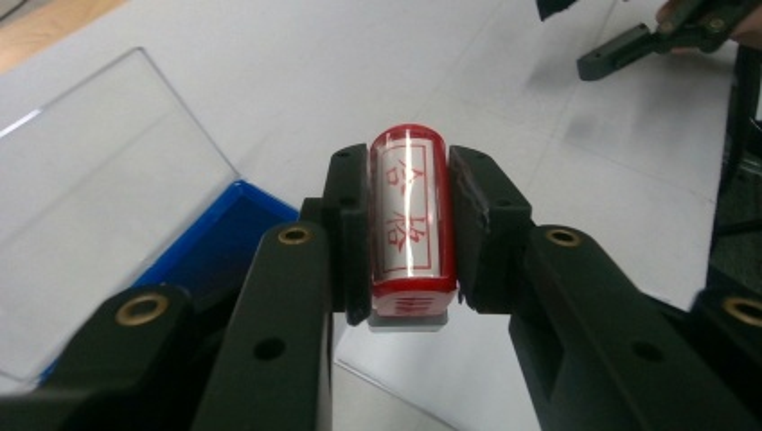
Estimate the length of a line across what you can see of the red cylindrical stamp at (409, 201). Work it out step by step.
True size ≈ 5.4 cm
Opposite edges: (406, 124), (415, 316)
Apparent size = √((415 - 406)² + (316 - 124)²) = 192 px
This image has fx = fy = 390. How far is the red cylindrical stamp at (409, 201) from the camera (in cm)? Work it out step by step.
Depth = focal length × true size / apparent size = 390 × 5.4 / 192 = 11.0 cm
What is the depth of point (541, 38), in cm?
34.1
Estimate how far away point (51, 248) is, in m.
0.225
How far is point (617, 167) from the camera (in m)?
0.264
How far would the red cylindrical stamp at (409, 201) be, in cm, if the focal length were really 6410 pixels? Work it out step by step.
Depth = focal length × true size / apparent size = 6410 × 5.4 / 192 = 180.3 cm
